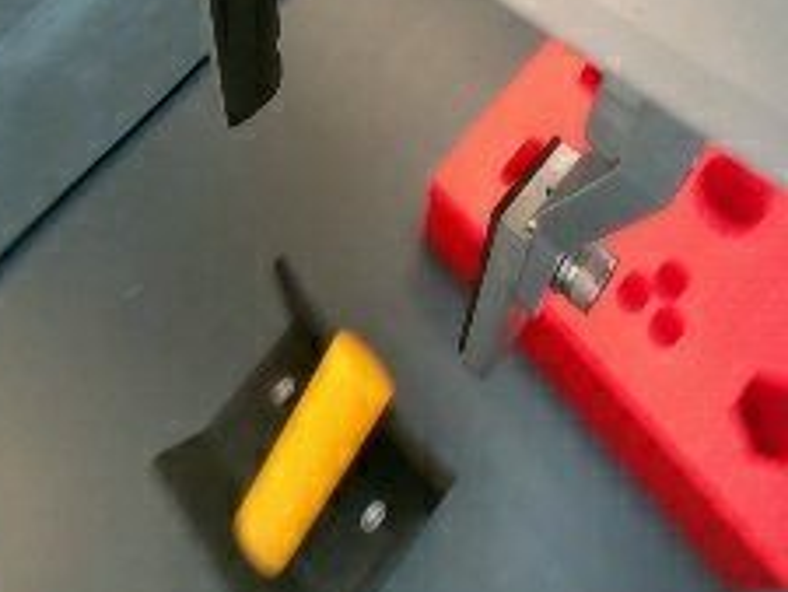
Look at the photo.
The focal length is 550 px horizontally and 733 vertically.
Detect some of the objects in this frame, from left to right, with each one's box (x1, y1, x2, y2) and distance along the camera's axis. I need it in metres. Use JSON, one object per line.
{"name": "yellow cylinder", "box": [235, 329, 396, 578], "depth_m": 0.253}
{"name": "red block with holes", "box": [427, 42, 788, 592], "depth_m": 0.275}

